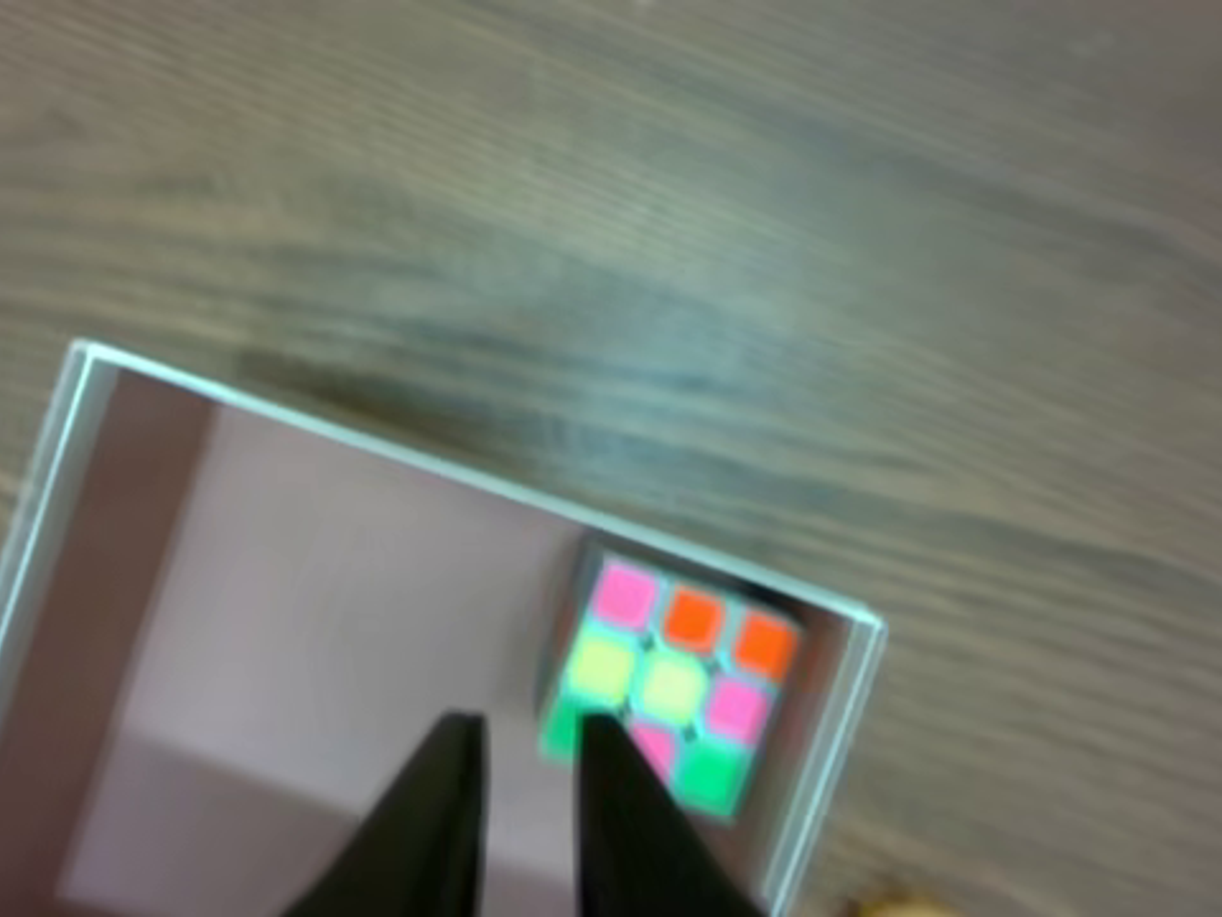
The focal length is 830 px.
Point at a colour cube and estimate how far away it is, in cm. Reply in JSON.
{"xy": [678, 661], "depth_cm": 22.0}
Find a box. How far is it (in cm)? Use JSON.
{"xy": [281, 587], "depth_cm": 27.7}
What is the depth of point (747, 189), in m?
0.273
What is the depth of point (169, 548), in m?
0.275
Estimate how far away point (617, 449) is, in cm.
27.5
